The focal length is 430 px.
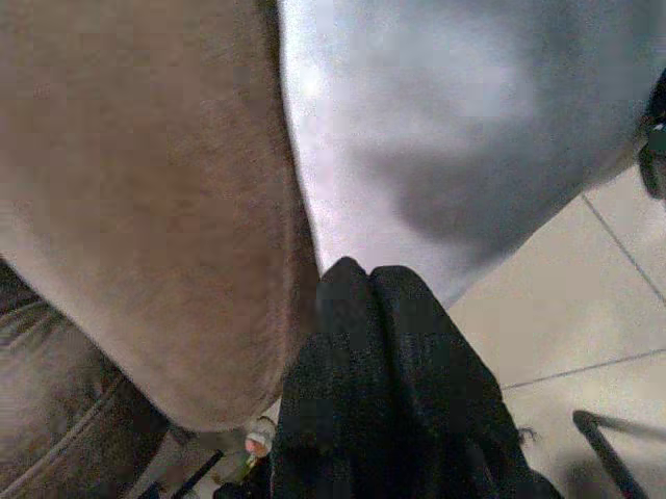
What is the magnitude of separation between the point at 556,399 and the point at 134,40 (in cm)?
66.7

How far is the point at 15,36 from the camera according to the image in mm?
185

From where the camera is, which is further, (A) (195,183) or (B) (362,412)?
(A) (195,183)

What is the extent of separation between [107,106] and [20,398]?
321mm

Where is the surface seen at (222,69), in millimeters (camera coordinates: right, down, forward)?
(-47, -76, 173)

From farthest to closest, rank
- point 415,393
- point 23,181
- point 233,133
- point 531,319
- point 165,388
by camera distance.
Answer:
point 531,319
point 165,388
point 23,181
point 233,133
point 415,393

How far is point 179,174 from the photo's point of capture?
0.192 meters

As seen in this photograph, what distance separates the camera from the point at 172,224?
0.207m

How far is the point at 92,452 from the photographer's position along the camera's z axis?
1.197 feet

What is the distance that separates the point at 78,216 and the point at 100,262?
0.030 meters

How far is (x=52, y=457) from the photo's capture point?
348 millimetres

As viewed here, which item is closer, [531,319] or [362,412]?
[362,412]

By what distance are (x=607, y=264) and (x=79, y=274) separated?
0.531m

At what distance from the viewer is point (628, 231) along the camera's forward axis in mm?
467

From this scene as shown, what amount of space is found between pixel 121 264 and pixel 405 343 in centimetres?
21.5

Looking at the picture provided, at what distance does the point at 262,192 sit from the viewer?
0.647 ft

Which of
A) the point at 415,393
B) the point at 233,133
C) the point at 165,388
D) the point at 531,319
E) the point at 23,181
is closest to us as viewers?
the point at 415,393

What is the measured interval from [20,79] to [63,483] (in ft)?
1.043

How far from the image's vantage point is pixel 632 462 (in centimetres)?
59.1

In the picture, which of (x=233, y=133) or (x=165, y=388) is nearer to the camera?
(x=233, y=133)

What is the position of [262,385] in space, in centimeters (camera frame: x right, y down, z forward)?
(-5.1, 9.1, 29.1)

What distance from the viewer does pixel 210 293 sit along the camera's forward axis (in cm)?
23.0

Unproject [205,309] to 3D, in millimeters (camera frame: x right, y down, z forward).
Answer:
(-74, 32, 237)
